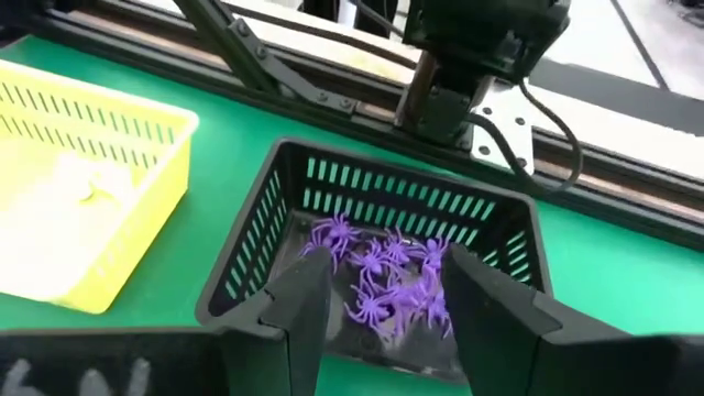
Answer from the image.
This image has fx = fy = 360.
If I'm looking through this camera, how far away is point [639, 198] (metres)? 0.286 metres.
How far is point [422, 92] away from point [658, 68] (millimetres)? 2834 millimetres.
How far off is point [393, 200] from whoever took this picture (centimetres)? 21.3 centimetres.
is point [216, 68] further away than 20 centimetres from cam Yes.
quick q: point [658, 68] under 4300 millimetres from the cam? Yes.
